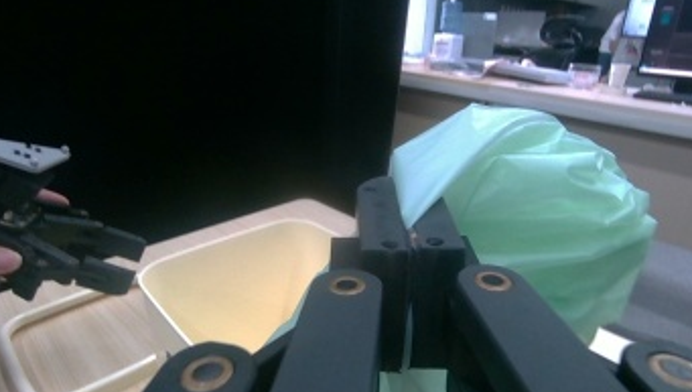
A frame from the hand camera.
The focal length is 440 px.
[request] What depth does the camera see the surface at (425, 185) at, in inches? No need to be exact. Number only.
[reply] 4
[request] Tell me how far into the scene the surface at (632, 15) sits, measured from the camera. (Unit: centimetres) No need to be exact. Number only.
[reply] 367
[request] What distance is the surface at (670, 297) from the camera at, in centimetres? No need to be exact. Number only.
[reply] 171
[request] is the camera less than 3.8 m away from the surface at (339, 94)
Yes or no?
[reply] Yes
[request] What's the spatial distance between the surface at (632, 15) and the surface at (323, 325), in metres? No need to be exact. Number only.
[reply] 4.65
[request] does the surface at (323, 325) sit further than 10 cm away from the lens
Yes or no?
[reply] No
